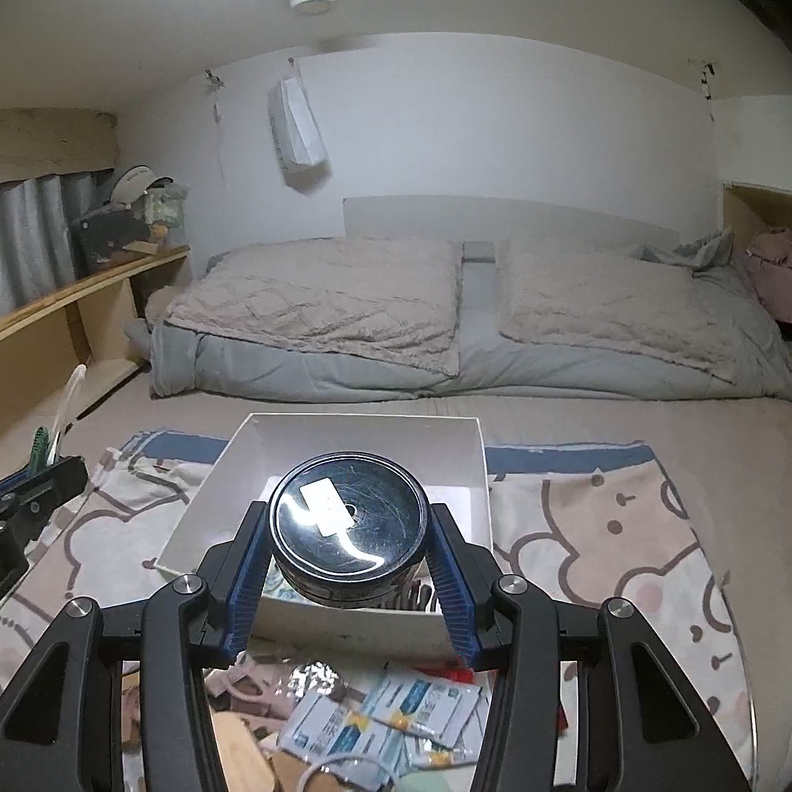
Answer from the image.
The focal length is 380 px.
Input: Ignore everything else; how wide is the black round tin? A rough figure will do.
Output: ~43mm
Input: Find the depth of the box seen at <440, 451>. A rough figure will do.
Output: ~485mm
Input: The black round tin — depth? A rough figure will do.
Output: ~94mm
